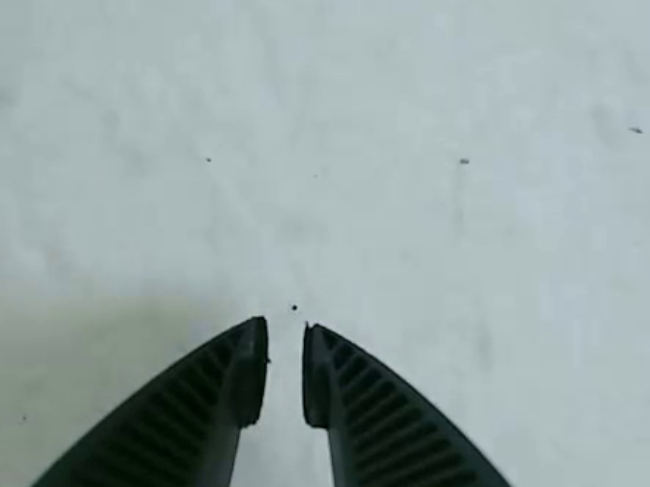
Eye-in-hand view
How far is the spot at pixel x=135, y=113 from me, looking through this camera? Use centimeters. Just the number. 15.6
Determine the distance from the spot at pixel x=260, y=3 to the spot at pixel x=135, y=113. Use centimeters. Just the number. 4.0
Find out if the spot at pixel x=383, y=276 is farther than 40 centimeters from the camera no
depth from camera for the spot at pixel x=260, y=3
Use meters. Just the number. 0.161
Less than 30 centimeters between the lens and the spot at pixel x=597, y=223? yes
